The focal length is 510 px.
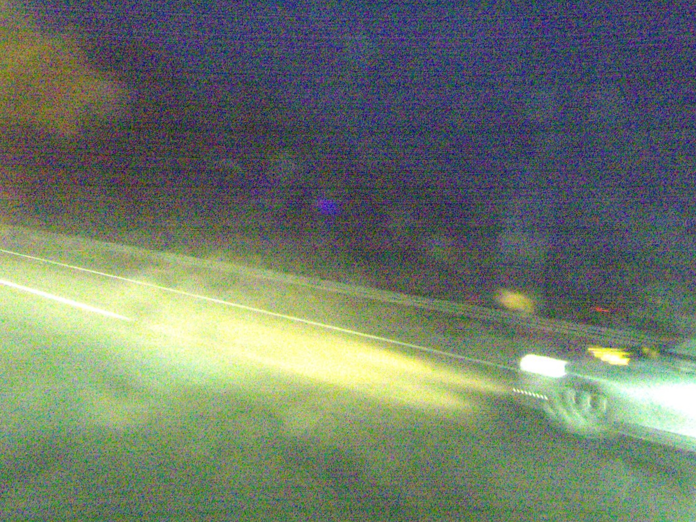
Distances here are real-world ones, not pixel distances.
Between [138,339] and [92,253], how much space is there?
1912 centimetres

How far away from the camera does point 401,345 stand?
1027cm

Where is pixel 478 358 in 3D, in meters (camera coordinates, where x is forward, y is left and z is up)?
(9.43, -2.48, -1.78)

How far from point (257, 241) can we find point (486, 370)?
76.2 feet

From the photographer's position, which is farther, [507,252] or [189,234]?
[189,234]

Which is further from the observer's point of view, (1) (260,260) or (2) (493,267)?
(1) (260,260)

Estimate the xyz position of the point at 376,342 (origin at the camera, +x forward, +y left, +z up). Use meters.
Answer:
(10.26, -0.60, -1.58)

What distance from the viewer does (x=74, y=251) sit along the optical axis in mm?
25624

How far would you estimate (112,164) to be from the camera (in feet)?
162

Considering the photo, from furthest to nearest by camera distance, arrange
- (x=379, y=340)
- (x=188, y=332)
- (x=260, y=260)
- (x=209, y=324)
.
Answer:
(x=260, y=260) > (x=379, y=340) > (x=209, y=324) > (x=188, y=332)

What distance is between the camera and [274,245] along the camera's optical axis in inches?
1167

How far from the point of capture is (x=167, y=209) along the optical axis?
191ft

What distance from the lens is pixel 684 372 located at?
449cm

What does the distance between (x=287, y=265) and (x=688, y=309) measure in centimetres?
1628

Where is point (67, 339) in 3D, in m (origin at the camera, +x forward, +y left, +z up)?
(7.34, 3.80, -1.03)

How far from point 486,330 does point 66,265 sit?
47.6 feet

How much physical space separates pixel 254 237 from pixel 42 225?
19.8 m

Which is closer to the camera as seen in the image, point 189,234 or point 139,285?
point 139,285

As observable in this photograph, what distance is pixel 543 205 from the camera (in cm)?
1392

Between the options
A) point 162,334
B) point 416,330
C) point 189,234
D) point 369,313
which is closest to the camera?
point 162,334

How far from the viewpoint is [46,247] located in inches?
1062

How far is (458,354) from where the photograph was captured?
32.1 feet

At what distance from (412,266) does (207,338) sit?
17033mm
